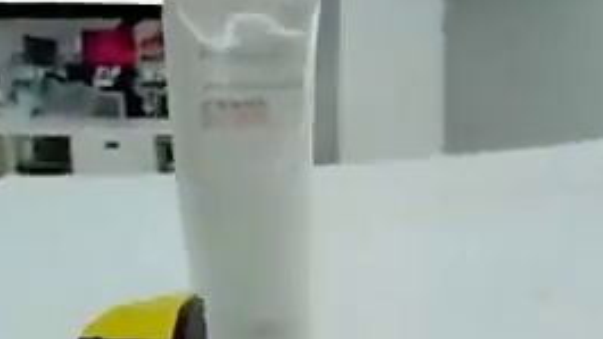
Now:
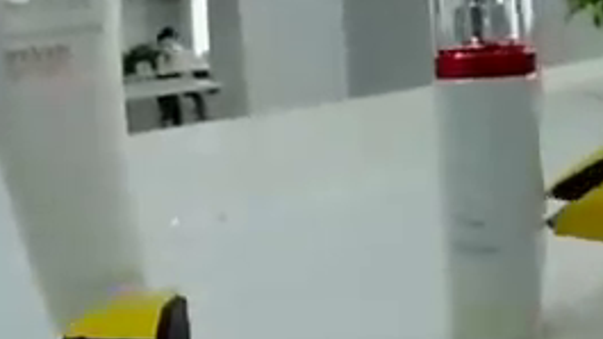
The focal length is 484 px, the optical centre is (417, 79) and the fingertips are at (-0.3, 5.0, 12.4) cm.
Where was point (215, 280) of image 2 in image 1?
[347, 320]
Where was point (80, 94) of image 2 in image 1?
[276, 148]
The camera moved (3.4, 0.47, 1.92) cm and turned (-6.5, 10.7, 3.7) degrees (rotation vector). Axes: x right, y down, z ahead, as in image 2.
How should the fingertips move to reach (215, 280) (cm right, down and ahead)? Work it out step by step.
In image 1: (347, 320)
Lens distortion: too large to triangulate
Depth ≈ 26.2 cm
Right of the camera ≈ -12.5 cm
Down from the camera ≈ 12.4 cm
From the fingertips = (right, down, depth) − fingertips = (-12.5, 12.4, 26.2) − (-0.3, 5.0, 12.4) = (-12.2, 7.4, 13.8) cm
Between the fingers? no
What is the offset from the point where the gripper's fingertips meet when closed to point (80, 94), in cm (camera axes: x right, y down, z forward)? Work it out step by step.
In image 1: (276, 148)
Lens distortion: too large to triangulate
Depth ≈ 13.1 cm
Right of the camera ≈ -11.1 cm
Down from the camera ≈ 0.5 cm
From the fingertips = (right, down, depth) − fingertips = (-11.1, 0.5, 13.1) − (-0.3, 5.0, 12.4) = (-10.8, -4.5, 0.7) cm
Between the fingers? no
